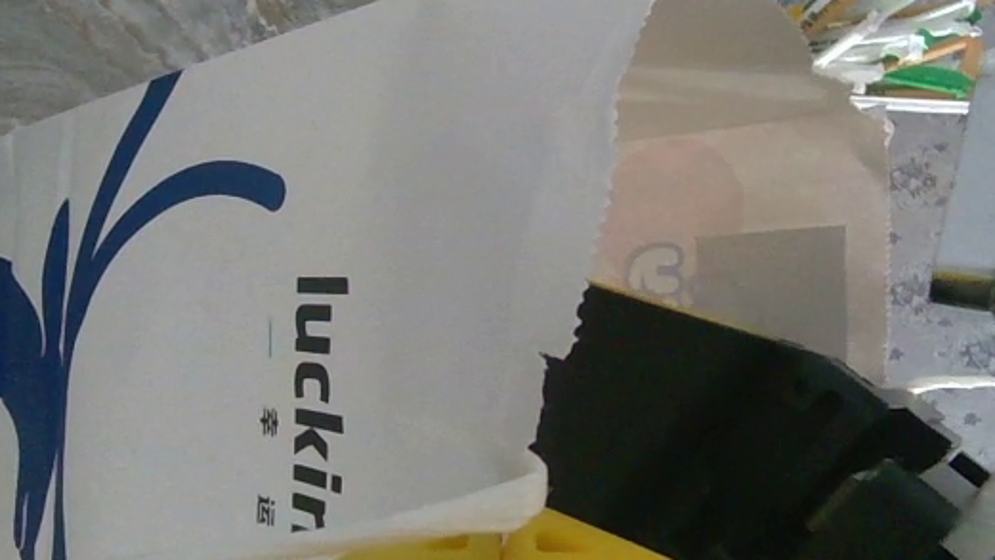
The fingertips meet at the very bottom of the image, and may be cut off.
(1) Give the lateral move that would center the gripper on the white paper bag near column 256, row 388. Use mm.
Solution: left by 41
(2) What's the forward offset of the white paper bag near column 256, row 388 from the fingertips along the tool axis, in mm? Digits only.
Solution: 35
